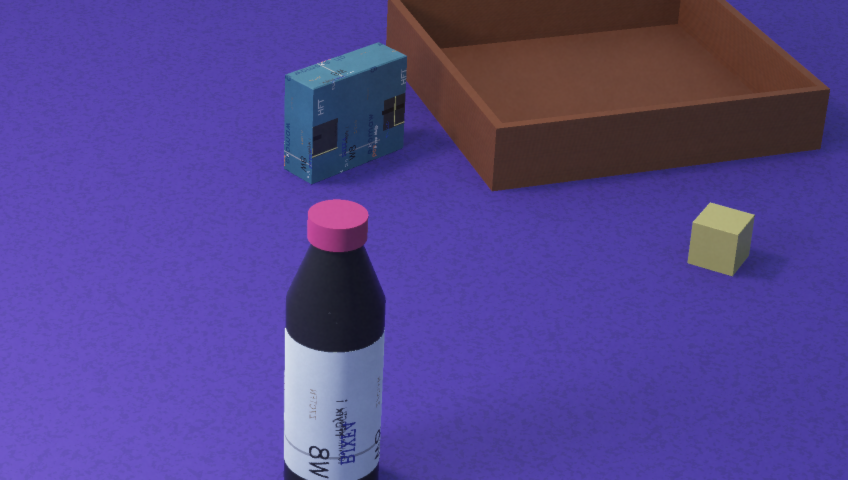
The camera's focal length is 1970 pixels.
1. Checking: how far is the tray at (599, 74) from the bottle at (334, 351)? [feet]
1.9 feet
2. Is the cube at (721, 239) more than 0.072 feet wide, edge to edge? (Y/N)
Y
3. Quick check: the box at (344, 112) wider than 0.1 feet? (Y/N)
Y
